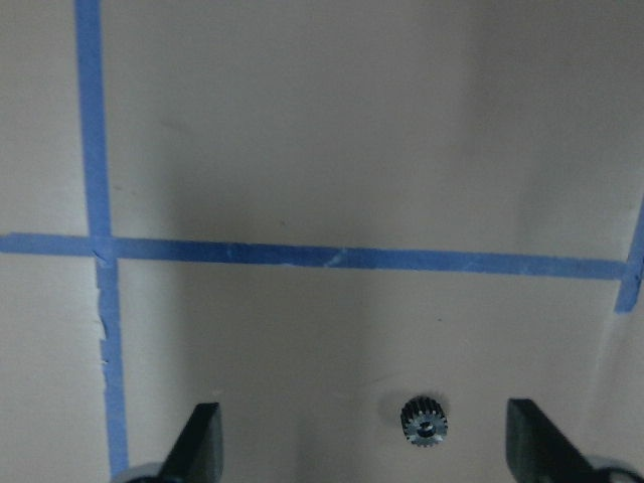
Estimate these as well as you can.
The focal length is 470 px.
the small black toothed bearing gear sideways distance from gripper: right 3.5 centimeters
approach-axis distance from the jaw tips to the small black toothed bearing gear: 6.3 centimeters
vertical end effector jog to the small black toothed bearing gear in wrist frame: down 3.6 centimeters
